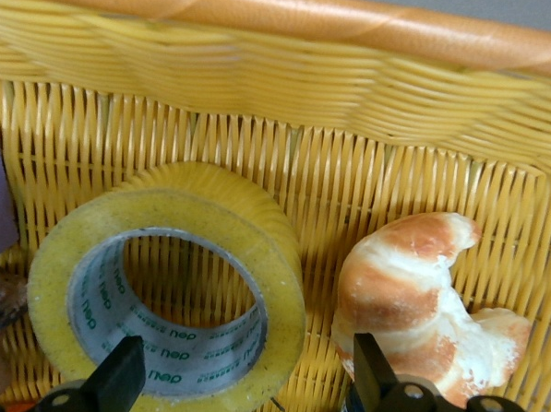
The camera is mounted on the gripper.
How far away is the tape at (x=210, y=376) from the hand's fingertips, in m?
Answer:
Approx. 0.024 meters
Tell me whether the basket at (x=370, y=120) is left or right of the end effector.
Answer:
Right
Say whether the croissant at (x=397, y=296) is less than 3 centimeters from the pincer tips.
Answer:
No
